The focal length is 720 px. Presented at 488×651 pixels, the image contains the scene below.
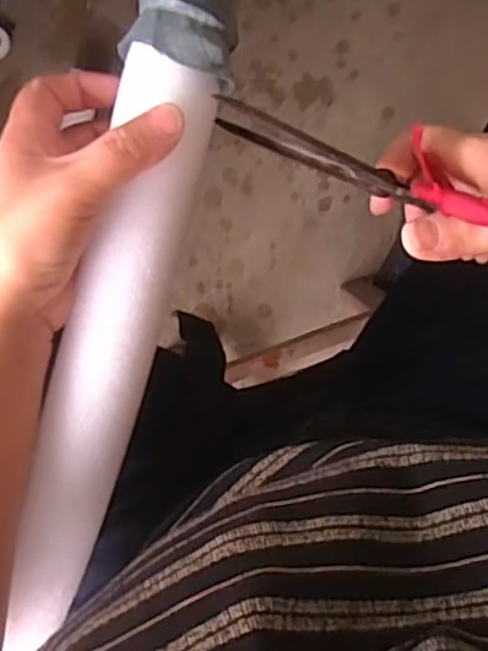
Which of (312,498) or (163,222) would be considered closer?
(312,498)

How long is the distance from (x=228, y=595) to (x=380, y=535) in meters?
0.06

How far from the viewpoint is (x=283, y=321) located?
1017 mm

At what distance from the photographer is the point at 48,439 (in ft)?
1.10

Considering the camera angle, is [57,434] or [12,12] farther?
[12,12]

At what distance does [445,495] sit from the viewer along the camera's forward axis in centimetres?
24.5

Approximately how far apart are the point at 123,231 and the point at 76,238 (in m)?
0.02

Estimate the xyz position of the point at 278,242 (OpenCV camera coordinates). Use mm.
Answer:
(48, -116, 997)

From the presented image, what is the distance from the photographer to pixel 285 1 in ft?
3.12

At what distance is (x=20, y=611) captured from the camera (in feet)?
1.13

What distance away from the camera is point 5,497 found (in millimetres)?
322

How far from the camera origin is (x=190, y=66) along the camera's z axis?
31.3 centimetres

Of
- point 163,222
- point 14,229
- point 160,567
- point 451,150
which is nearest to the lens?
point 160,567

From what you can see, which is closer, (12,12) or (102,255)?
(102,255)

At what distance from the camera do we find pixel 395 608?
0.23 meters

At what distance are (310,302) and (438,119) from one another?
0.30 m

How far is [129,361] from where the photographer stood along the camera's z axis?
32.6cm

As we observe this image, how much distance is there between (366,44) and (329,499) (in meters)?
0.85

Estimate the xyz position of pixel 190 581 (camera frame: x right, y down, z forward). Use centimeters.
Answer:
(-1.6, 7.8, 21.9)

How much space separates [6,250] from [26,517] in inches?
5.24

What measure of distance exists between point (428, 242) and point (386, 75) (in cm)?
73.6

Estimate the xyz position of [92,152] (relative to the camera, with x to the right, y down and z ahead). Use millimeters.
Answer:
(-63, -72, 295)

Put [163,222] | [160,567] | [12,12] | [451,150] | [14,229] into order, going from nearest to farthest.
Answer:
1. [160,567]
2. [14,229]
3. [163,222]
4. [451,150]
5. [12,12]
